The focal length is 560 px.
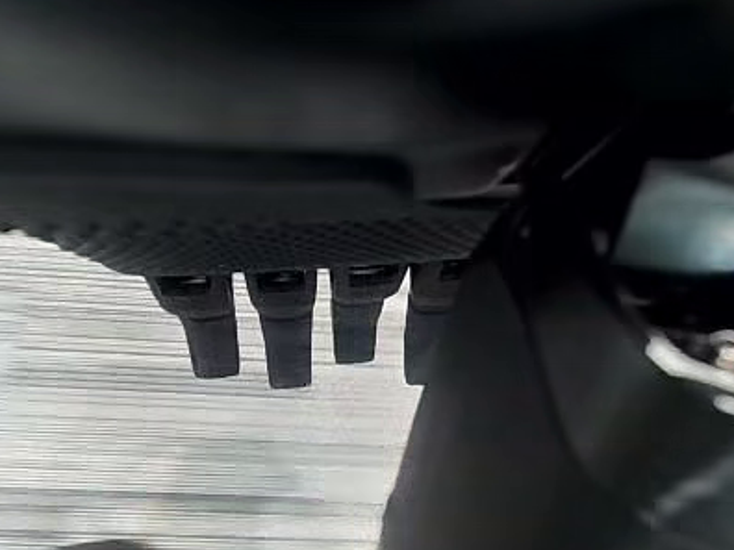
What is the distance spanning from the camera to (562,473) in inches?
2.10

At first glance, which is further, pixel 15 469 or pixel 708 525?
pixel 15 469

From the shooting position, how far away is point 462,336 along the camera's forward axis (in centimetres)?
6.4

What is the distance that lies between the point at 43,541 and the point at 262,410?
0.843 ft

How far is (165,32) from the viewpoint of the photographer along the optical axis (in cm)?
4.8

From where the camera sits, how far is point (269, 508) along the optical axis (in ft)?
1.855

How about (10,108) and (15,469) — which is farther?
(15,469)

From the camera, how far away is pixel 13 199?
6.3cm

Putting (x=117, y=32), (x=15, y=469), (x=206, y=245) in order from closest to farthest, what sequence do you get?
(x=117, y=32), (x=206, y=245), (x=15, y=469)

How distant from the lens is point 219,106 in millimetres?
55

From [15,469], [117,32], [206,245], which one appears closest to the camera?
[117,32]

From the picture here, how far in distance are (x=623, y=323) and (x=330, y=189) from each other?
34mm

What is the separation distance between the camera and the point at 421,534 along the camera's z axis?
69mm

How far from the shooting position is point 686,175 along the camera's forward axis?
0.055 m

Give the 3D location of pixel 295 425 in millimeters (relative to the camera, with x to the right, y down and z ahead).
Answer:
(-76, 160, 584)

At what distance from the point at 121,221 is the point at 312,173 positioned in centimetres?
2.7

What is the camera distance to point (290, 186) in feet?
0.211

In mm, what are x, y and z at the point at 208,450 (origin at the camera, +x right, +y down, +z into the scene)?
(-167, 185, 568)

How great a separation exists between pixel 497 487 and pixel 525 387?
0.012m

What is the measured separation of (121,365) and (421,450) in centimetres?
56.9

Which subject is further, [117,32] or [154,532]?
[154,532]

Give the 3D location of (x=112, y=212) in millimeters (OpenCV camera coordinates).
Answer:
(-31, -8, 68)

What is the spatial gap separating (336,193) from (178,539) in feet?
1.936
